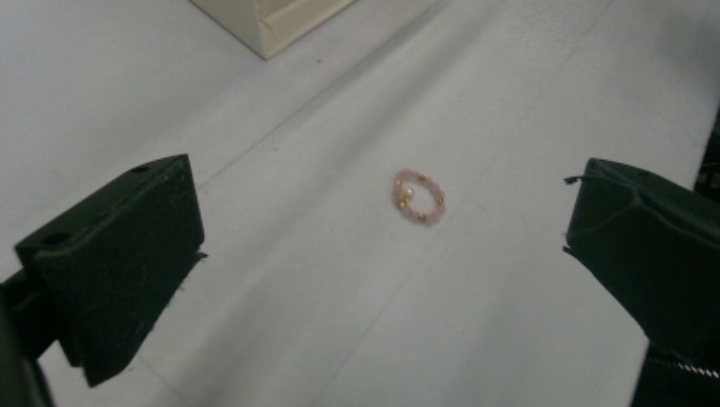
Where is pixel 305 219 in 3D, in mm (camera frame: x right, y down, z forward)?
(-24, 7, 165)

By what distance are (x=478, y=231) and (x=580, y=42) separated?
191 millimetres

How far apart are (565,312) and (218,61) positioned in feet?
0.688

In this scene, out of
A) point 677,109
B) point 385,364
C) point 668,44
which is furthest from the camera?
point 668,44

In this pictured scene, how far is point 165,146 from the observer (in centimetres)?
16.6

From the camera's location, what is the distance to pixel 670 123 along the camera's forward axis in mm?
256

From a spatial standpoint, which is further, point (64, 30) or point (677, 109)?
point (677, 109)

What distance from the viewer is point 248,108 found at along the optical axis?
0.184 m

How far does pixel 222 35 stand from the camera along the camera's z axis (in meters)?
0.201

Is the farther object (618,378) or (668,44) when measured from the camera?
(668,44)

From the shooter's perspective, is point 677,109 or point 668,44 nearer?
point 677,109

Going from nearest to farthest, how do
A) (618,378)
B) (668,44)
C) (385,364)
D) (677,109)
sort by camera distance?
(385,364), (618,378), (677,109), (668,44)

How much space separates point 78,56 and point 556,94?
0.267m

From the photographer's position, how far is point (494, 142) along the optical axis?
210 millimetres

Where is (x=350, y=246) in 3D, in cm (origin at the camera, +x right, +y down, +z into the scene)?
(-0.4, 1.9, 16.4)

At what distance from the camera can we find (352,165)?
18.3 cm

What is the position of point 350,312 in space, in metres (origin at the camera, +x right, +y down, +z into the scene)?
(-0.004, 0.044, 0.152)

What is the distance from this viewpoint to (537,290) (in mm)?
176

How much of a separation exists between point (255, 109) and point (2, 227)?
0.355 ft

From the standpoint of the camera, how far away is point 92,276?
5.8 centimetres

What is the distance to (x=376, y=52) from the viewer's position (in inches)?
8.68

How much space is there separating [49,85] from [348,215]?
14.6 cm

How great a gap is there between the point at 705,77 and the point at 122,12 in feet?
1.323
